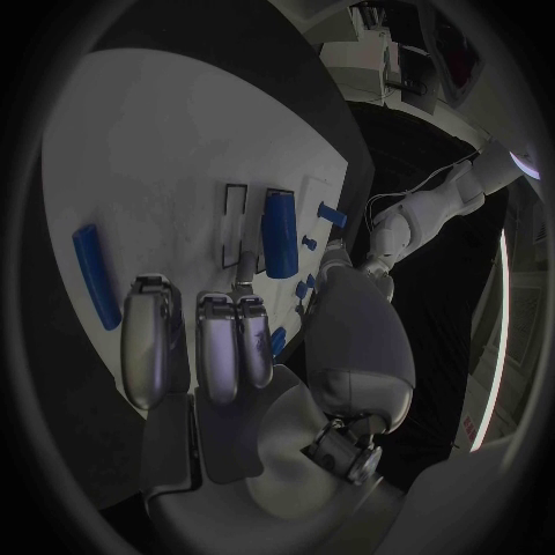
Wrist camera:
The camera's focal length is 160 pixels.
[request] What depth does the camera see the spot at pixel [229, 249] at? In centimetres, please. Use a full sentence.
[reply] The distance from the camera to the spot at pixel [229, 249] is 12.3 cm.
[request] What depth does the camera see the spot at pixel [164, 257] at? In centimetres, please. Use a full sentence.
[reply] The distance from the camera to the spot at pixel [164, 257] is 9.3 cm.
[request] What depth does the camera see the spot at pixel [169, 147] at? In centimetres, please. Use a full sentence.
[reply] The distance from the camera to the spot at pixel [169, 147] is 6.7 cm.
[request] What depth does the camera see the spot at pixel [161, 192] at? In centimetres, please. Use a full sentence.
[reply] The distance from the camera to the spot at pixel [161, 192] is 7.5 cm.
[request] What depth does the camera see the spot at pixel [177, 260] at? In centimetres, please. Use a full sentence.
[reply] The distance from the camera to the spot at pixel [177, 260] is 10.2 cm.
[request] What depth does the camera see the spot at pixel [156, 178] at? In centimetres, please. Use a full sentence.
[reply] The distance from the camera to the spot at pixel [156, 178] is 6.9 cm.
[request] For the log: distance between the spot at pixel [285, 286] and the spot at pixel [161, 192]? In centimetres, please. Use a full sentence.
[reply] Going straight from the spot at pixel [285, 286] to the spot at pixel [161, 192] covers 20.0 cm.
